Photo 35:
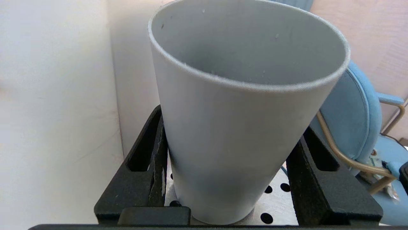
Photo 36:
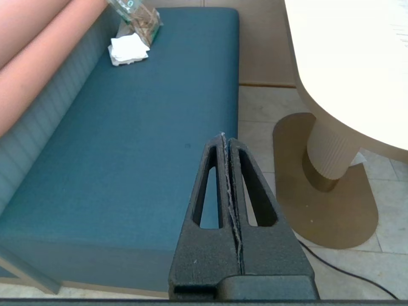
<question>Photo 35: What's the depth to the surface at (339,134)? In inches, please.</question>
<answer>That's 23.0 in.</answer>
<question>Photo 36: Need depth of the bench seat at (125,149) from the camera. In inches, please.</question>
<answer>It's about 28.9 in away.</answer>
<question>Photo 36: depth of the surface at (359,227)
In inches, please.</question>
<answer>Estimated at 40.2 in.</answer>
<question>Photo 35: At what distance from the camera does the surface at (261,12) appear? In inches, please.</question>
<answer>4.1 in.</answer>
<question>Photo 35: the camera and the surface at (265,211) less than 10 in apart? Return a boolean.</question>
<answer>true</answer>
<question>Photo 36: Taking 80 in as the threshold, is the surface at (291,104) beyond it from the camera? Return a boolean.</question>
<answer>false</answer>
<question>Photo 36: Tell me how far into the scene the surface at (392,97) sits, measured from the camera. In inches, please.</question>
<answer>I'd say 15.7 in.</answer>
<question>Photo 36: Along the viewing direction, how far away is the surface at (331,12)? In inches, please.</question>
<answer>The surface at (331,12) sits about 22.8 in away.</answer>
